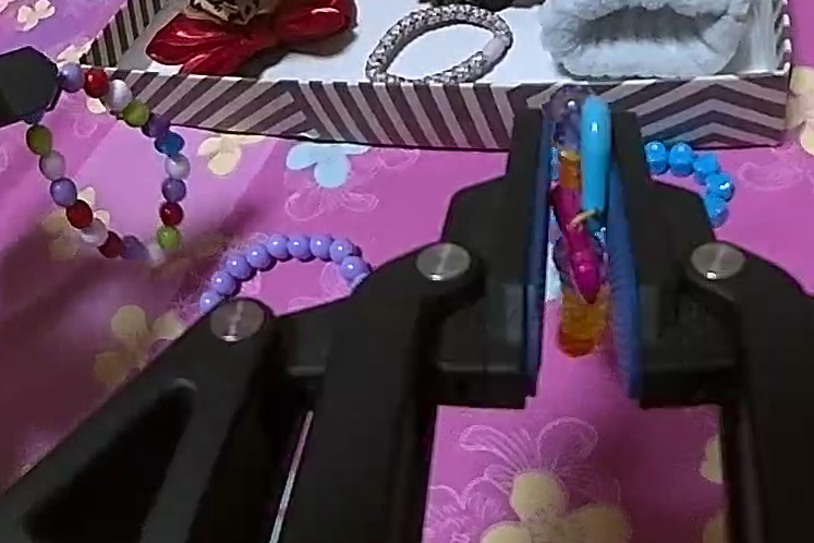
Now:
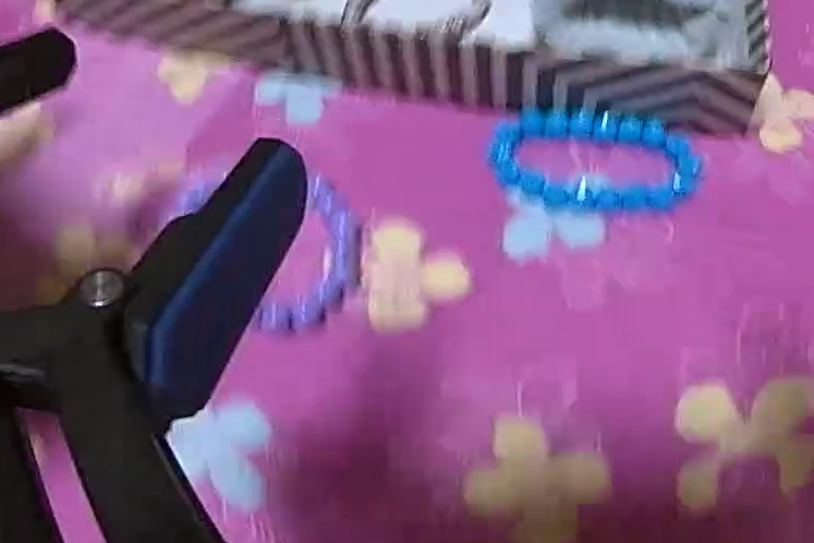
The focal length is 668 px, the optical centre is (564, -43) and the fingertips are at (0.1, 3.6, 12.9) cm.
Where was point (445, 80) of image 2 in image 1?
[465, 125]
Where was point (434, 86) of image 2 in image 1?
[455, 133]
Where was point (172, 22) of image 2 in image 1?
[208, 99]
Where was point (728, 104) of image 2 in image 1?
[752, 113]
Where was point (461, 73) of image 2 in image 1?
[480, 116]
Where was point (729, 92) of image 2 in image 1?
[750, 100]
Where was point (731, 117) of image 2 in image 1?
[759, 126]
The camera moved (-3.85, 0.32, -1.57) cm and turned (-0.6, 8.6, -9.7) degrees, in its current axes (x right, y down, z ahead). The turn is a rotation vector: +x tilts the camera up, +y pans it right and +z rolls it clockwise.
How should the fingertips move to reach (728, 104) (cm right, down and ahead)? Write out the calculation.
In image 1: (752, 113)
Lens distortion: small
With the camera's turn undone = (752, 113) rotated by (0.6, -8.6, 9.7) degrees = (620, 122)
Parallax in x = 620 - 728 = -108 px
Pixels from centre = 620 - 564 = 56 px
Depth = (focal length × move right - pixels from centre × move ahead) / parallax = (668 × (-3.85) - 56 × (-1.57)) / (-108) = (-2571.8 - (-87.92)) / (-108) = -2483.88 / (-108) = 23.0 cm
Right of the camera ≈ 5.9 cm
Down from the camera ≈ 5.2 cm
Offset = (right, down, depth) - fingertips = (5.9, 5.2, 23.0) - (0.1, 3.6, 12.9) = (5.8, 1.6, 10.1) cm
Between the fingers? no
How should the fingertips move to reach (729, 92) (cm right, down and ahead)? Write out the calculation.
In image 1: (750, 100)
Lens distortion: small
With the camera's turn undone = (750, 100) rotated by (0.6, -8.6, 9.7) degrees = (621, 109)
Parallax in x = 621 - 729 = -108 px
Pixels from centre = 621 - 564 = 57 px
Depth = (focal length × move right - pixels from centre × move ahead) / parallax = (668 × (-3.85) - 57 × (-1.57)) / (-108) = (-2571.8 - (-89.49)) / (-108) = -2482.31 / (-108) = 23.0 cm
Right of the camera ≈ 5.9 cm
Down from the camera ≈ 4.8 cm
Offset = (right, down, depth) - fingertips = (5.9, 4.8, 23.0) - (0.1, 3.6, 12.9) = (5.8, 1.2, 10.1) cm
Between the fingers? no
